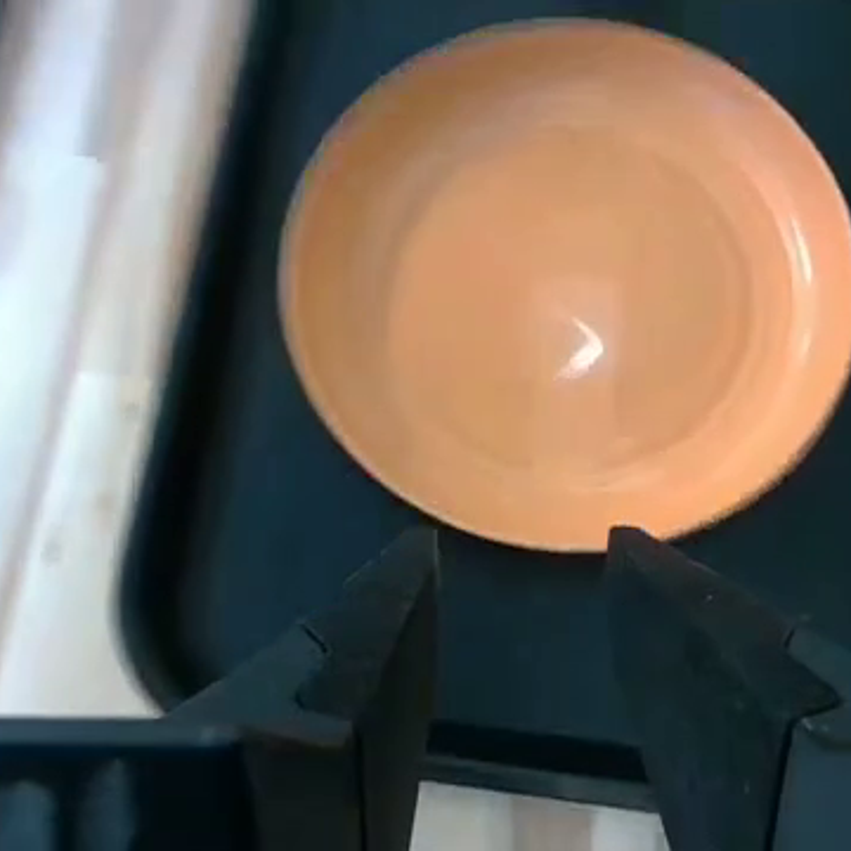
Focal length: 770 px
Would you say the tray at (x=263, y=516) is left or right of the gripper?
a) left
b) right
a
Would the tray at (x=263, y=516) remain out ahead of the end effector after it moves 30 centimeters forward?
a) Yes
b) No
b
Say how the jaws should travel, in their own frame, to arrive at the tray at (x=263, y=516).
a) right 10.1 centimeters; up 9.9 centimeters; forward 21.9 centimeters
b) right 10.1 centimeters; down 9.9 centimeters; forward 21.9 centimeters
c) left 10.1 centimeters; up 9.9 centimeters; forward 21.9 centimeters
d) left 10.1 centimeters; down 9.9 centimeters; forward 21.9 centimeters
d
